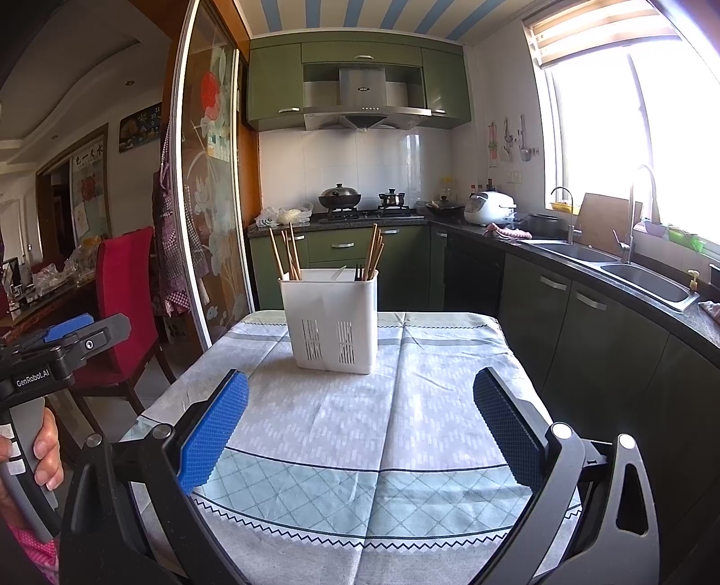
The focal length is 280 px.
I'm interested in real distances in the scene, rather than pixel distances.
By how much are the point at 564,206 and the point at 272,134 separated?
2.235 metres

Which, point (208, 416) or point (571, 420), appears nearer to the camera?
point (208, 416)

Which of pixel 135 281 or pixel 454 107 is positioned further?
pixel 454 107

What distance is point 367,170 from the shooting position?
220.5 cm

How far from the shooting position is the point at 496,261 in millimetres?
1135

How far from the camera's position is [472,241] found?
4.360 ft

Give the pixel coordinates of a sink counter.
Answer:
[630, 270]

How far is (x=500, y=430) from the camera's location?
0.270 feet

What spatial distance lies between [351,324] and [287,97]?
1.956 m

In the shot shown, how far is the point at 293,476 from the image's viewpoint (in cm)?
25.4

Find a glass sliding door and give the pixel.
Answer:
(203,203)

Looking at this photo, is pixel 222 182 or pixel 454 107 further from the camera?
pixel 454 107

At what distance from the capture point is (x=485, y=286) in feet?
4.127

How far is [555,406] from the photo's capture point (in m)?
0.761

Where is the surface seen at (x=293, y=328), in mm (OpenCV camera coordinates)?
(-101, 50, 426)

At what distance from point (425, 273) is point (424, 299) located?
0.211 metres

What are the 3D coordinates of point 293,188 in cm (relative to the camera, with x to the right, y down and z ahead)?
(-54.2, -91.4, 217.7)

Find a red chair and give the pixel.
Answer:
(124,311)

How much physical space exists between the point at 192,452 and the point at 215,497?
0.248 metres

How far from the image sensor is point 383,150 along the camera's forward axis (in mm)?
2164
